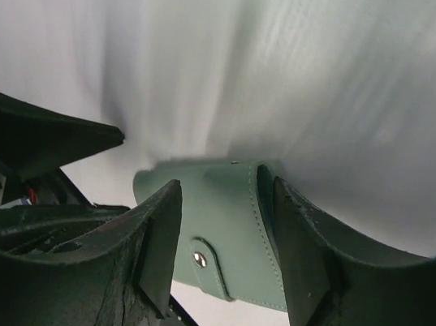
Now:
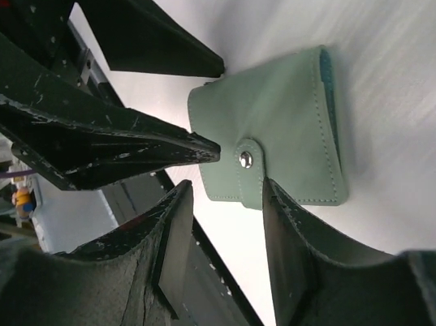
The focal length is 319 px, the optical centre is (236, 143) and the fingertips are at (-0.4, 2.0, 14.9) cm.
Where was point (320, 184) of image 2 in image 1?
[270, 289]
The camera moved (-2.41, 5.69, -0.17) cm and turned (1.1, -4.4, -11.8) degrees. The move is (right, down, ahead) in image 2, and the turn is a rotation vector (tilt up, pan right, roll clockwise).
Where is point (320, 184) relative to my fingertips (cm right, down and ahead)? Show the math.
Same point in image 1: (270, 289)
Lens distortion: small
With the camera's turn undone = (270, 289) rotated by (-1.1, 4.4, 11.8) degrees = (263, 304)
Disparity in y = 304 − 184 = 120 px
Pixels from centre = 304 − 143 = 161 px
Depth = (focal length × move down − pixels from centre × move ahead) ÷ disparity = (319 × 5.69 − 161 × (-0.17)) ÷ 120 = (1815.11 − (-27.37)) ÷ 120 = 1842.48 ÷ 120 = 15.4 cm
Right of the camera = (x − centre x) × depth ÷ focal length = (320 − 236) × 15.4 ÷ 319 = 4.1 cm
Down from the camera = (y − centre y) × depth ÷ focal length = (184 − 143) × 15.4 ÷ 319 = 2.0 cm
Offset = (right, down, depth) − fingertips = (4.1, 2.0, 15.4) − (-0.4, 2.0, 14.9) = (4.5, 0.0, 0.5) cm
Between the fingers? maybe
